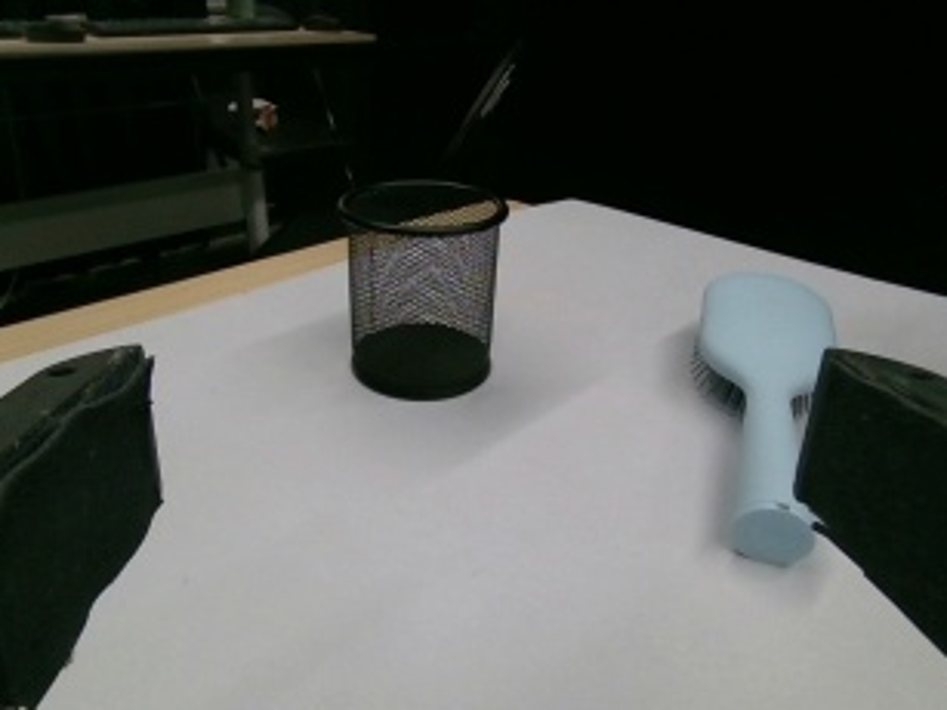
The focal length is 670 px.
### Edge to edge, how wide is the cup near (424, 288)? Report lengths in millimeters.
77 millimeters or so.

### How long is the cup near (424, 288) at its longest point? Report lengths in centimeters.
I'd say 12.7 centimeters.

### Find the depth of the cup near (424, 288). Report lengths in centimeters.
Looks like 33.7 centimeters.

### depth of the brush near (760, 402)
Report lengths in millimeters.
320 millimeters or so.

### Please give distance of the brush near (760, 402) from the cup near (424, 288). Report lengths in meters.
I get 0.172 meters.

